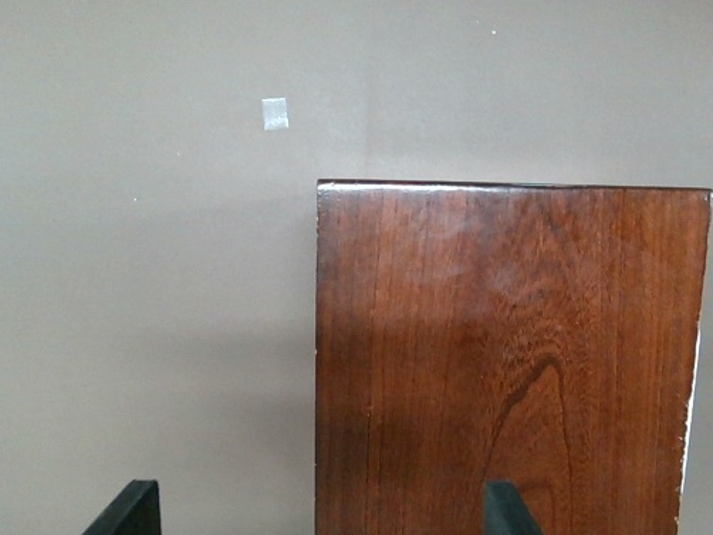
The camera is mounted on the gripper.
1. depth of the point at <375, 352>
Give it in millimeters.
362 mm
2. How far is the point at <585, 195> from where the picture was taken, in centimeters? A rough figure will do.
35 cm
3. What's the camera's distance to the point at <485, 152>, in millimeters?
558 mm
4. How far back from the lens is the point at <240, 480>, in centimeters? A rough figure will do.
59 cm
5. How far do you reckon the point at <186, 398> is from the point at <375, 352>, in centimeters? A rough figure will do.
30 cm
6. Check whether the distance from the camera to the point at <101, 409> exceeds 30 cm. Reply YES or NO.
YES
